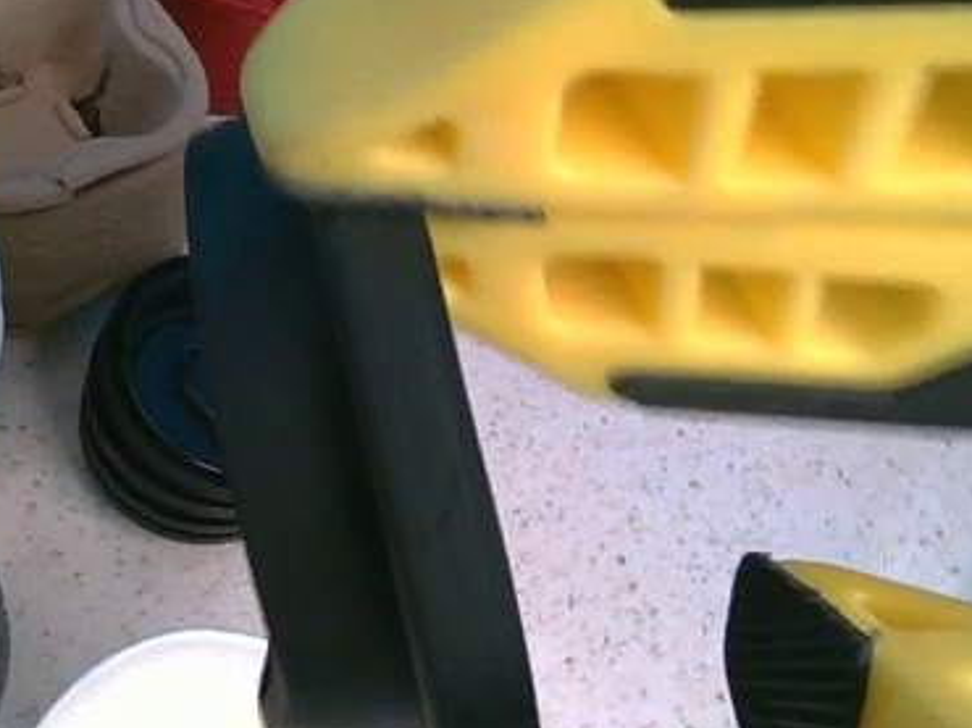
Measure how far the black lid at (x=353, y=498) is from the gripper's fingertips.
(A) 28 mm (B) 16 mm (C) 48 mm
B

